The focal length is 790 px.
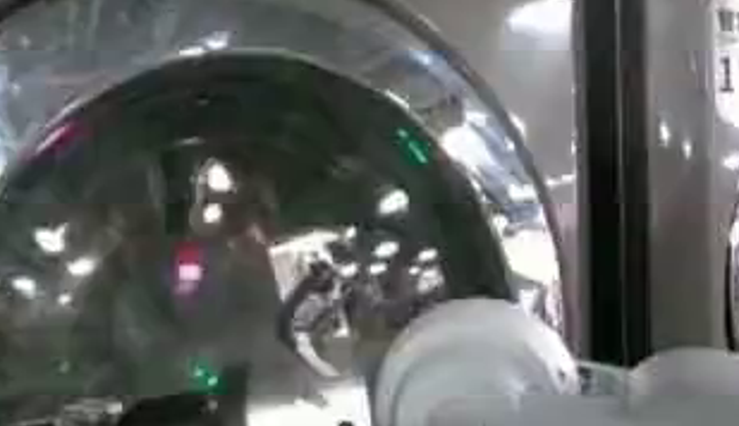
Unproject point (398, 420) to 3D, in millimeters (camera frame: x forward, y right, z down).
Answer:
(349, 13, 93)

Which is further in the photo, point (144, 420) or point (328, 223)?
point (328, 223)

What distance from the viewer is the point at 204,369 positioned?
1.854ft

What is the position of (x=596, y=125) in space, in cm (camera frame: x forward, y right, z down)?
(79.5, 21.8, -8.2)

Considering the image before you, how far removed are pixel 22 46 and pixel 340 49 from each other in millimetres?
231

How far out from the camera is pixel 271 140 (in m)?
0.62

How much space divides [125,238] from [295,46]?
0.625 ft

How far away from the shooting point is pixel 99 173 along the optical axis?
0.55 meters

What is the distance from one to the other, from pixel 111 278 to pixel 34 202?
7.5cm

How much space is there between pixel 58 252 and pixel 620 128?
531 millimetres

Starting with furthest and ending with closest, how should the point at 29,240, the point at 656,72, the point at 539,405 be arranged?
1. the point at 656,72
2. the point at 29,240
3. the point at 539,405

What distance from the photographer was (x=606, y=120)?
2.604 feet

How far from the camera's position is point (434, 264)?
0.66 metres

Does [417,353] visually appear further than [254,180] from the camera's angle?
No

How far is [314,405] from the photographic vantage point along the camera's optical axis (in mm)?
356

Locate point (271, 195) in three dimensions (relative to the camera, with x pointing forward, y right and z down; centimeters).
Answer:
(61.5, -7.7, -1.3)

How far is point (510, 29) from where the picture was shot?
2.306 ft

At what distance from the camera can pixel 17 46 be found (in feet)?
1.67

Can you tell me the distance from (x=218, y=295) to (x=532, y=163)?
0.29 meters

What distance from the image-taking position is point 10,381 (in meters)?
0.51

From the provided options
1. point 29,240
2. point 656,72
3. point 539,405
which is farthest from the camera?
point 656,72

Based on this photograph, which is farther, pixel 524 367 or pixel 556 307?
pixel 556 307

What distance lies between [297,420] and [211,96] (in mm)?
301
